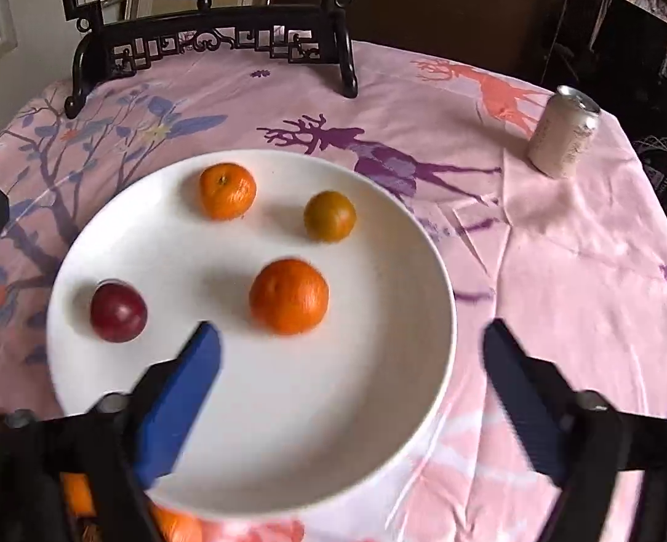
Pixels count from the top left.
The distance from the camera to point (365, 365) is 22 cm.
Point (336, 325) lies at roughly 24 cm from the camera.
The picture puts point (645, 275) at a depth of 26 cm.
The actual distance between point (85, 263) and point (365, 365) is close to 20 cm.
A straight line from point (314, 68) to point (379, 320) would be 37 cm long.
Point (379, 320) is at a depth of 24 cm.
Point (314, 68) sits 45 cm from the camera.
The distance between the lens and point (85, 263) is 22 cm.
